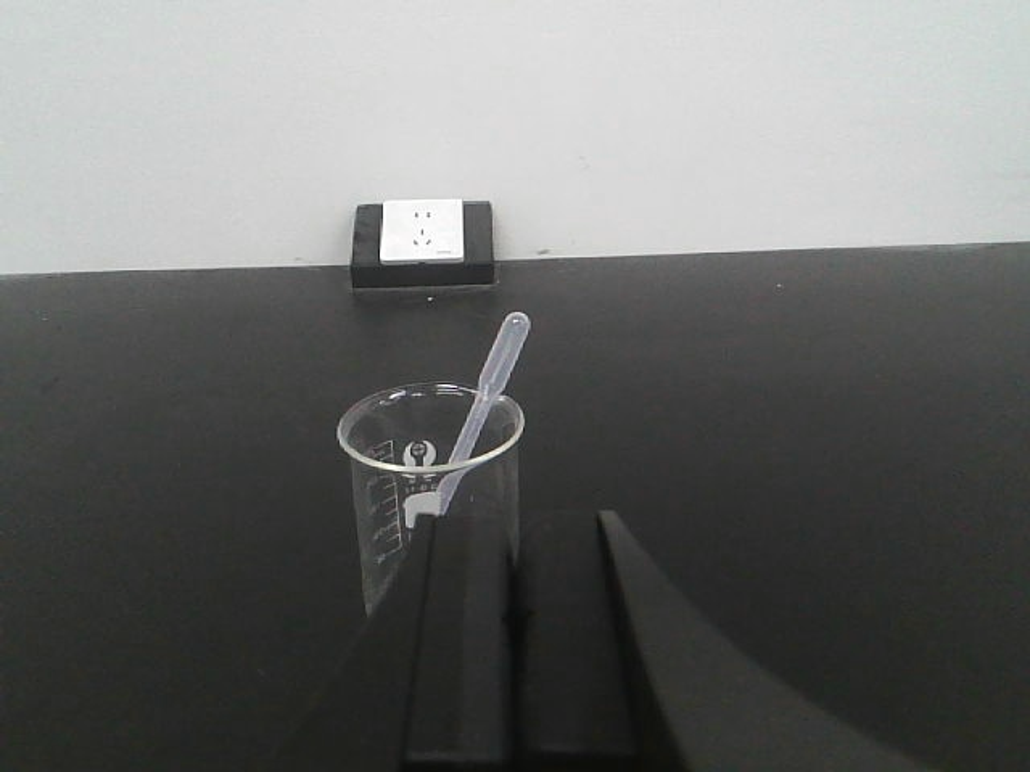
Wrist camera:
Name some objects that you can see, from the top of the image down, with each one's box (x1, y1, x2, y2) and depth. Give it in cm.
- white power outlet: [380, 199, 465, 264], 82.4 cm
- clear plastic measuring cup: [338, 383, 525, 613], 35.9 cm

